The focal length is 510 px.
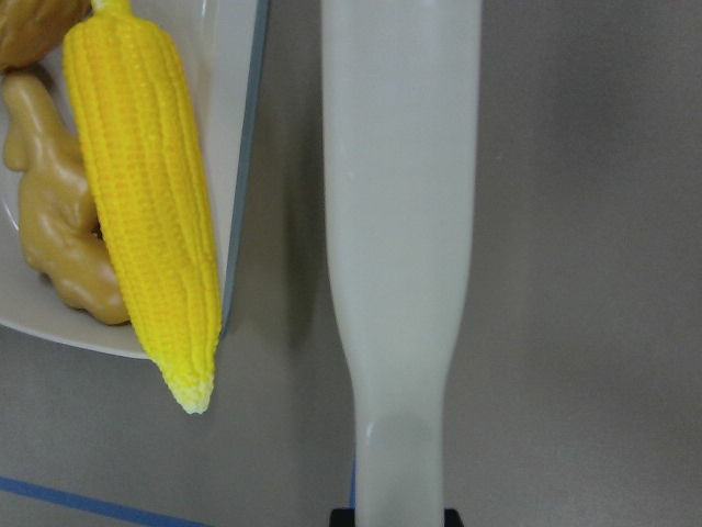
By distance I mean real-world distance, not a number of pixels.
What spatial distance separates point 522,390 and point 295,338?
0.388 feet

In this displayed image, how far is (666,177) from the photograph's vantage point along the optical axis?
0.724ft

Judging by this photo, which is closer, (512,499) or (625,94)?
(625,94)

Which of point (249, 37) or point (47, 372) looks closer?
point (249, 37)

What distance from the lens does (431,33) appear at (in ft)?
0.34

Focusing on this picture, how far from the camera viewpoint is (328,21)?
106 mm

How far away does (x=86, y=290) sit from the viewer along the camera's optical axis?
253mm

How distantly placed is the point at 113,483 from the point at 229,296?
0.15 metres

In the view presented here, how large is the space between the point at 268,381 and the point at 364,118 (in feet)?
0.67

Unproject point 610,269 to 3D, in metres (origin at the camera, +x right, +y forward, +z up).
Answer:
(0.118, 0.233, -0.004)

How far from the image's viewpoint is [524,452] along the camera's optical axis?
0.843 ft

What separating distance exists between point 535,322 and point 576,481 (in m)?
0.09

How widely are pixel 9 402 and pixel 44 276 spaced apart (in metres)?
0.10

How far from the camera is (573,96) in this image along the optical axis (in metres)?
0.22

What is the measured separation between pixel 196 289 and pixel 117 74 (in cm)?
9.7

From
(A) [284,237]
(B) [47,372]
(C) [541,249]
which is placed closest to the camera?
(C) [541,249]

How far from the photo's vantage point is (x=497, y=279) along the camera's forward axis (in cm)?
24.4

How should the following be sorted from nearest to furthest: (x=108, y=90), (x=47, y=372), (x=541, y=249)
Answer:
(x=108, y=90) → (x=541, y=249) → (x=47, y=372)

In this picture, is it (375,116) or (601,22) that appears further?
(601,22)

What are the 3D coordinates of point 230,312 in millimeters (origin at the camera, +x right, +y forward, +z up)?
(-66, 275, -27)

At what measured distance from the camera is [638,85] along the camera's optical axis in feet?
0.71

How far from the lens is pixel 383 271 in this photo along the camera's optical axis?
11.1 centimetres

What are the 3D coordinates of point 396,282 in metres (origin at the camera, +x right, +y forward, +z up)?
(0.010, 0.112, -0.005)
